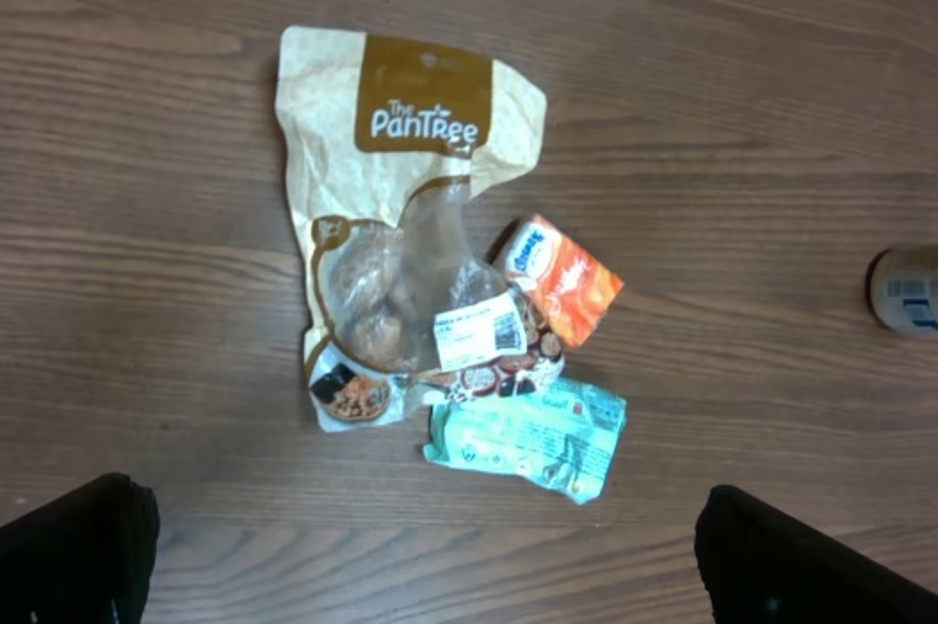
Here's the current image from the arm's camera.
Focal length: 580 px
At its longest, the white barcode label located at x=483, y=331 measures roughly 1.9 inches.
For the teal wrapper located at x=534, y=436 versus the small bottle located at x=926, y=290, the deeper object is the small bottle.
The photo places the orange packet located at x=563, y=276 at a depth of 13.7 inches.
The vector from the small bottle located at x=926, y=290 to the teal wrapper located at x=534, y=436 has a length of 12.0 inches.
